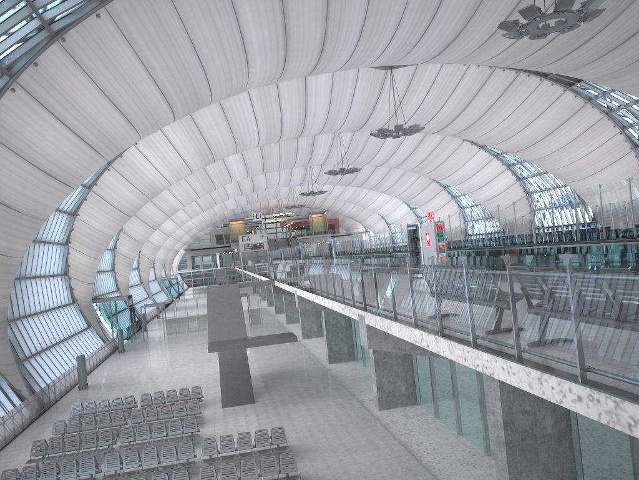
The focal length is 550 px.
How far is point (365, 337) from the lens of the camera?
37.1 feet

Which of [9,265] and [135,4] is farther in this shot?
[9,265]

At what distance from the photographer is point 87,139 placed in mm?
25037

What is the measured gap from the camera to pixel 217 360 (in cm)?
3543

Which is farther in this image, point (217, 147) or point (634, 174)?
point (634, 174)

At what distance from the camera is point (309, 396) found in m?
24.2

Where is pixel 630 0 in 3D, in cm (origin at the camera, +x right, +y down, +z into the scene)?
(1552, -1194, 2761)

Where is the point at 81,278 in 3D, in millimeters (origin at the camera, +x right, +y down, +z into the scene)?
(-18474, 2978, 42944)

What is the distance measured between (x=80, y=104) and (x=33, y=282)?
15924 mm

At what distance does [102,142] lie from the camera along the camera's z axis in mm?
25978

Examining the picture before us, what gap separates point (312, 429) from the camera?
19660 millimetres

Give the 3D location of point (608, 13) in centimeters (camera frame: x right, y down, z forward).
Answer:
(1483, -1160, 2838)

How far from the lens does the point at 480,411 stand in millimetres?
16166

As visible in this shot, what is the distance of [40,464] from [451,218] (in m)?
17.1

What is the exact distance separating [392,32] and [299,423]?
764 inches

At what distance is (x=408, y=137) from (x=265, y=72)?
36.2m

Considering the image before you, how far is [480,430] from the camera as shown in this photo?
16440 mm

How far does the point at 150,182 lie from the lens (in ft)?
142

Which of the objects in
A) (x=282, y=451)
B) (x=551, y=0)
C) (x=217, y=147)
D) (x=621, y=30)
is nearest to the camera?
(x=282, y=451)

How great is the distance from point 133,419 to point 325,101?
28.8m

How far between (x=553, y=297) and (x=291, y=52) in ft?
81.7

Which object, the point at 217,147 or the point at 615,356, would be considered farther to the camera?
the point at 217,147

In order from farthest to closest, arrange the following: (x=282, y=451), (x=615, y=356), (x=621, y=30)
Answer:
1. (x=621, y=30)
2. (x=282, y=451)
3. (x=615, y=356)
